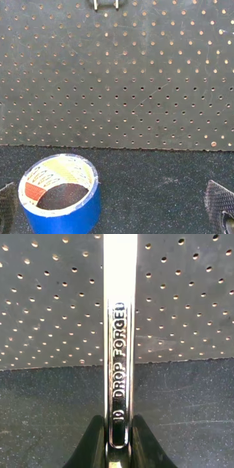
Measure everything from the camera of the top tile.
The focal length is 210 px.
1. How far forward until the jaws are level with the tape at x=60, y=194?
About 5.0 inches.
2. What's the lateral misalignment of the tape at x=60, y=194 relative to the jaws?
About 2.7 inches to the left, I think.
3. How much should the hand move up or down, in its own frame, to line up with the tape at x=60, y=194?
Roughly 5.8 inches down.
